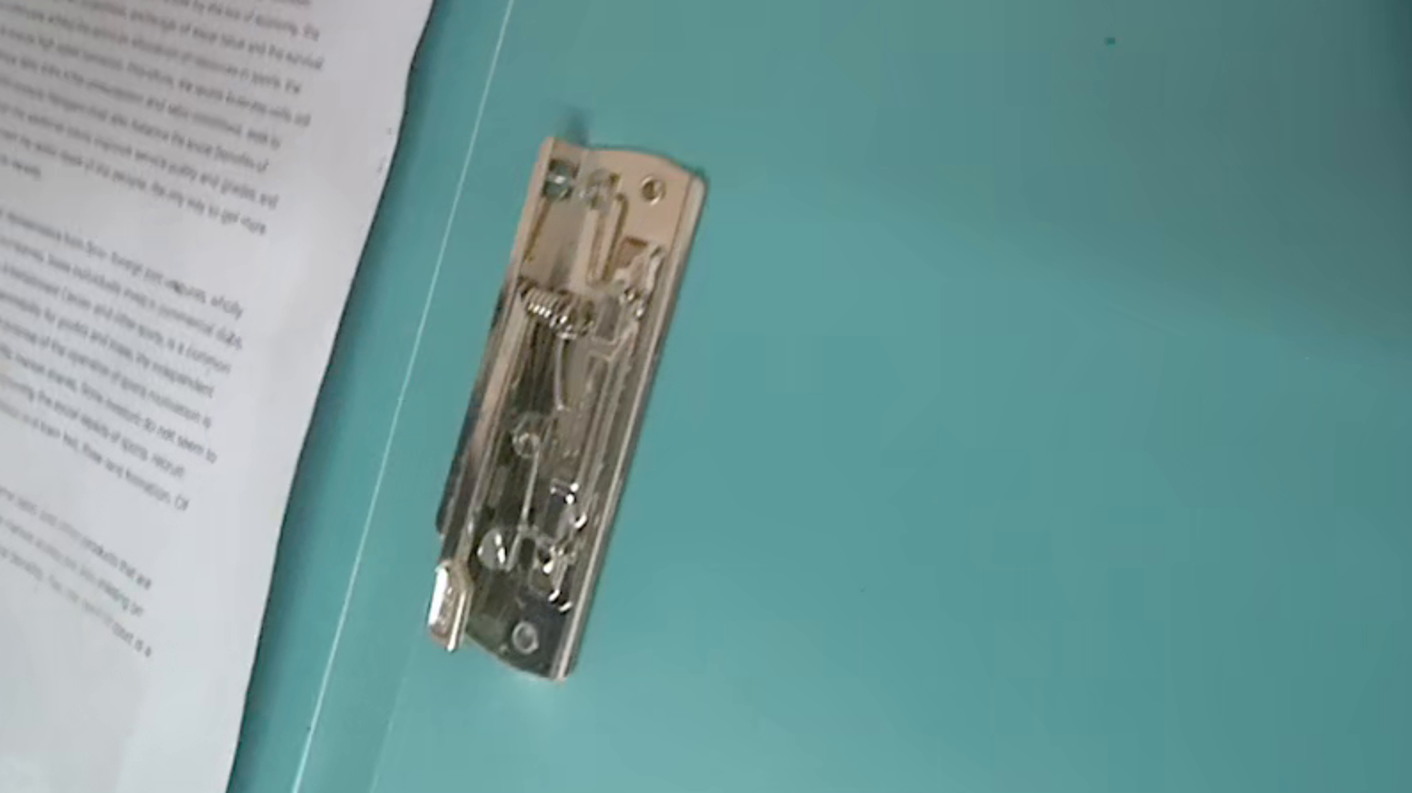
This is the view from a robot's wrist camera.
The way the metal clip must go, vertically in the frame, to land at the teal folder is down.
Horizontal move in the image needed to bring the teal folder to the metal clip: left.
